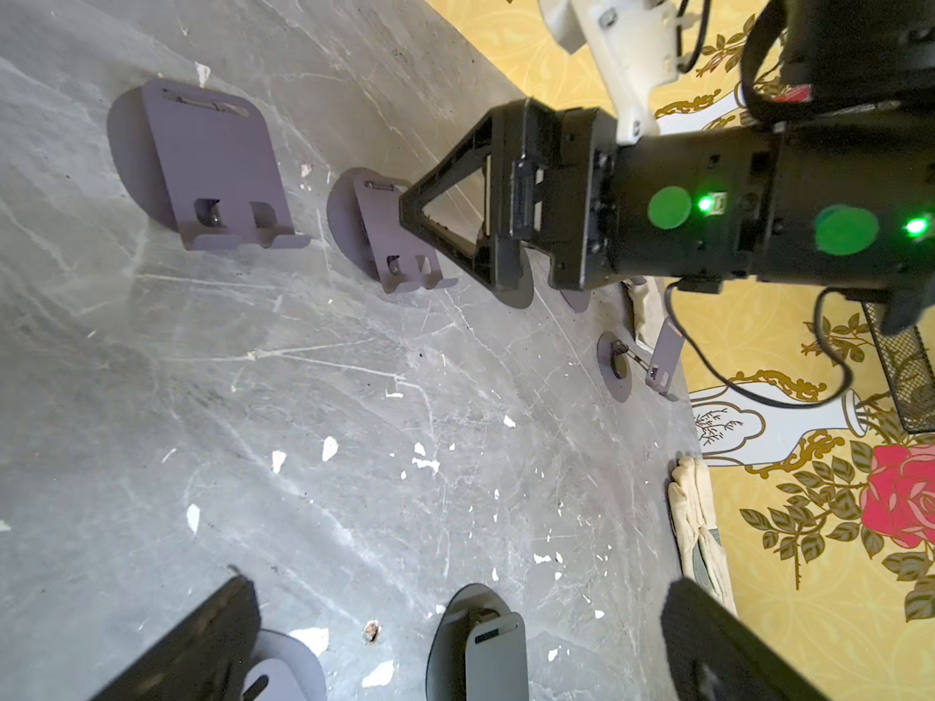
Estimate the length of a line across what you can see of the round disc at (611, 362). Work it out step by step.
Real size: about 8.2 cm
Edges: (602, 334), (624, 400)
Size in the image = sqrt((624 - 602)^2 + (400 - 334)^2) = 70 px
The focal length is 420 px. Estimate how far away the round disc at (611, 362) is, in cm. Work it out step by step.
Depth = focal length * real size / size in the image = 420 * 8.2 / 70 = 49.2 cm
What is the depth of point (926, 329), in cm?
56.7
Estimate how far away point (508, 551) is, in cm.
32.2
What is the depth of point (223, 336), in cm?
21.5
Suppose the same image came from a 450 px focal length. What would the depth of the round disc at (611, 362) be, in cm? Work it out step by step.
Depth = focal length * real size / size in the image = 450 * 8.2 / 70 = 52.7 cm
